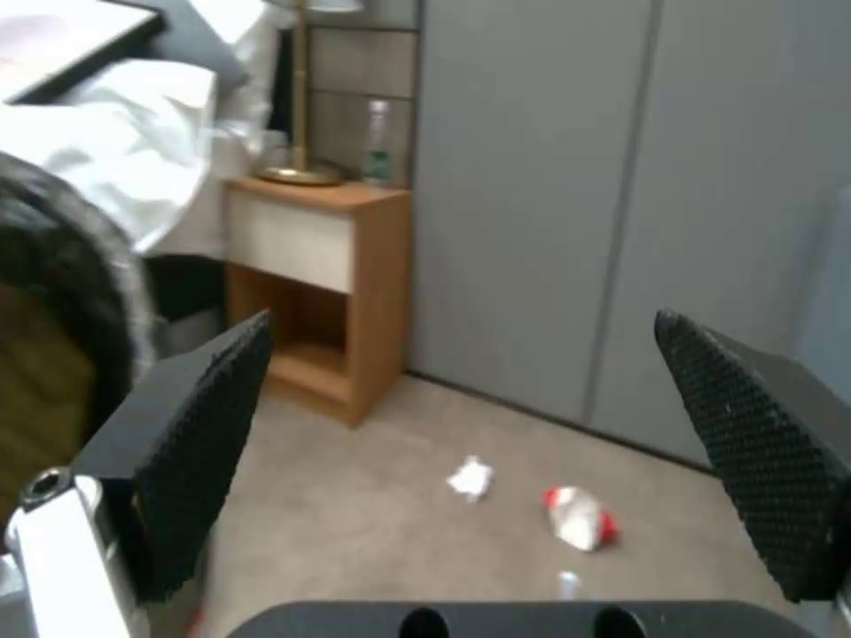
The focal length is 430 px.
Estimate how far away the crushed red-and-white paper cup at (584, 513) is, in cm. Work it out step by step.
Actual size: about 10.1 cm
Endpoints: (553, 527), (601, 506)
Size in the image = sqrt((601 - 553)^2 + (527 - 506)^2) = 52 px
Distance = focal length * actual size / size in the image = 430 * 10.1 / 52 = 83.5 cm
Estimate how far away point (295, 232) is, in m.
1.02
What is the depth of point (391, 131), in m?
1.20
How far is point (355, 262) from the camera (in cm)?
98.4
